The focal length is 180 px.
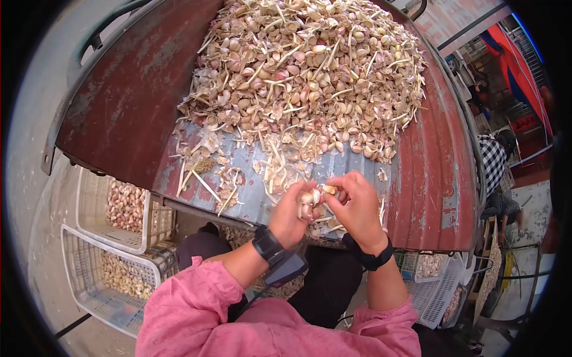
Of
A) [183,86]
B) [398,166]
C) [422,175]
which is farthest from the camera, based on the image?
[398,166]

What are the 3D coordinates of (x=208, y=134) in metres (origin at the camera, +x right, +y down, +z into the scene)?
(-0.164, -0.092, 0.354)

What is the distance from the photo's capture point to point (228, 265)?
24.8 centimetres

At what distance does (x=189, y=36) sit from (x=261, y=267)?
445mm

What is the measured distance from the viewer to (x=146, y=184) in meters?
0.289

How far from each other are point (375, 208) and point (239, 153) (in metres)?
0.285

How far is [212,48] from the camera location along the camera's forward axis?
306 mm

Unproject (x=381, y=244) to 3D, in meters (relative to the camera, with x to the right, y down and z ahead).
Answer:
(0.149, 0.104, 0.244)

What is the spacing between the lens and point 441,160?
0.309 metres

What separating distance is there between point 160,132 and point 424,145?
2.035 feet

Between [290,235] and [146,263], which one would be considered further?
[146,263]

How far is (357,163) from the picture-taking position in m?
0.465

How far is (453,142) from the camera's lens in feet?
0.906

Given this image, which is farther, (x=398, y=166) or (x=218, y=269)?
(x=398, y=166)

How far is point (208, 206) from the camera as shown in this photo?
0.333 metres

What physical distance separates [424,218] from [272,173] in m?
0.363

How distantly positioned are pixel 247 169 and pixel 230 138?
0.081 m

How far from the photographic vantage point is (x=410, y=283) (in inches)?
34.13

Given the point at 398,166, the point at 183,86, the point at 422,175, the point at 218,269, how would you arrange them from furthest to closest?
the point at 398,166 > the point at 422,175 > the point at 183,86 > the point at 218,269

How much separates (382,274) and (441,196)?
217 millimetres

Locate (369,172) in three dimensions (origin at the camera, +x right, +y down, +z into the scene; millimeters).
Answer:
(229, -16, 467)

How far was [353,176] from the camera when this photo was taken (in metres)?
0.284
